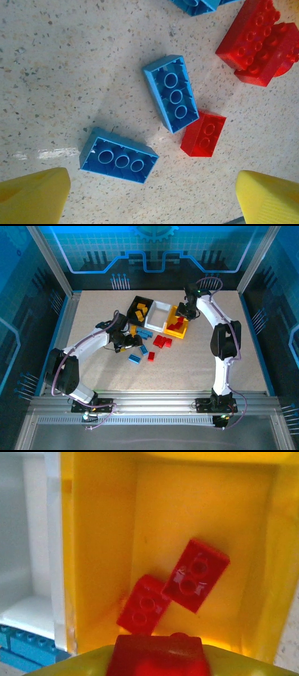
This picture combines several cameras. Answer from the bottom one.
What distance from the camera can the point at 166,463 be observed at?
0.165 m

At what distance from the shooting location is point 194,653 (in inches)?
2.98

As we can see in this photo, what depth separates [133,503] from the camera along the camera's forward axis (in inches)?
7.07

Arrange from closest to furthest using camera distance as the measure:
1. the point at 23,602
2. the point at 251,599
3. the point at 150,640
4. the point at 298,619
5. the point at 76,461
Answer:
1. the point at 150,640
2. the point at 76,461
3. the point at 251,599
4. the point at 298,619
5. the point at 23,602

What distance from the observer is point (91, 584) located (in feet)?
0.476

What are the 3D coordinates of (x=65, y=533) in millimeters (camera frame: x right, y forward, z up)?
(-46, 123, 17)

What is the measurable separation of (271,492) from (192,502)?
0.054 meters

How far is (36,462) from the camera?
20.4cm

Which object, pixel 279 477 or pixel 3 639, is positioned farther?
pixel 3 639

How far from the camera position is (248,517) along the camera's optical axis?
157 millimetres

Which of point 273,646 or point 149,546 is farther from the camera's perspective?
point 149,546

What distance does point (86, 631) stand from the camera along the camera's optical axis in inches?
5.83

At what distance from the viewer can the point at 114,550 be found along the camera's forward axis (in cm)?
16.5

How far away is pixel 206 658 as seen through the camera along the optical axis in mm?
75

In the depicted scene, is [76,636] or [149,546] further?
[149,546]

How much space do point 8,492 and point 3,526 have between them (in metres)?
0.031

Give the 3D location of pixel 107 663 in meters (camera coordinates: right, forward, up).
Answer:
(-0.014, 0.073, -0.034)

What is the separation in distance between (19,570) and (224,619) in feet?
0.680

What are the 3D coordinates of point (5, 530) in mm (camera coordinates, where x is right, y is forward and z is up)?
(-135, 209, 32)

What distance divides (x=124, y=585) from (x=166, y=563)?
0.041 meters

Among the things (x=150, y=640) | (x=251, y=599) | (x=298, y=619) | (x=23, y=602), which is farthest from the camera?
(x=23, y=602)

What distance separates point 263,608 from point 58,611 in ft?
0.393

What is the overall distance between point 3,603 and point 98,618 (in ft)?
0.403
